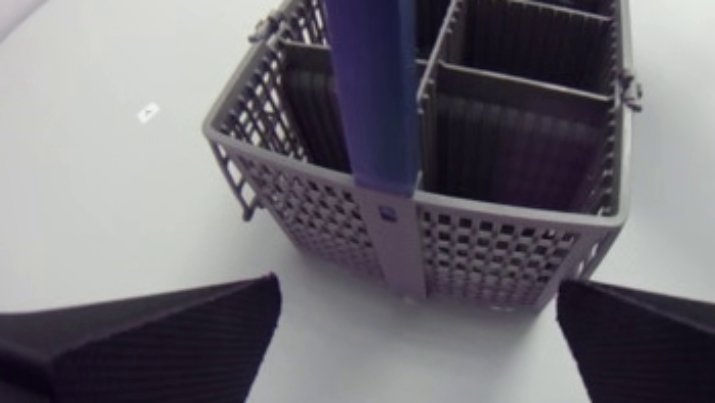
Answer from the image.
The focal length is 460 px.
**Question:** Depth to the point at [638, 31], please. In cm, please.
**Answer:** 30.9 cm

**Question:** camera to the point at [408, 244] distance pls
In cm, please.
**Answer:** 16.8 cm

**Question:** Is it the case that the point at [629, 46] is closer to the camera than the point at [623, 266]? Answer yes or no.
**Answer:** yes

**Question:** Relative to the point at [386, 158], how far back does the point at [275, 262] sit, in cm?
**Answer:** 14.4 cm

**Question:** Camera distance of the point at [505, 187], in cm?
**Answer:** 20.4 cm

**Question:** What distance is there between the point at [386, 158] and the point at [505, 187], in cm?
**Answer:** 10.0 cm

